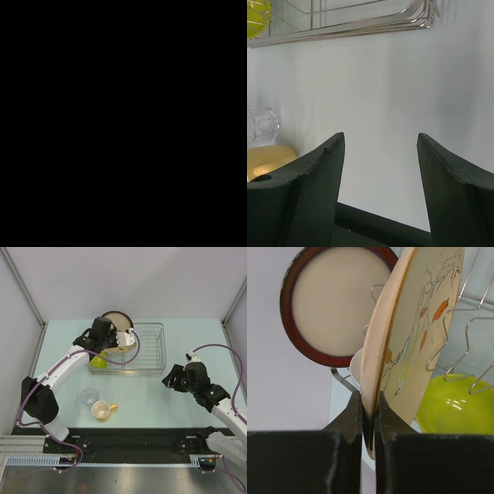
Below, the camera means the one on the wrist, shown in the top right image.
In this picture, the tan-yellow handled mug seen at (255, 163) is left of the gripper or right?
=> left
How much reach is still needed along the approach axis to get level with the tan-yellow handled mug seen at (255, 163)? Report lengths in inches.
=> 2.9 in
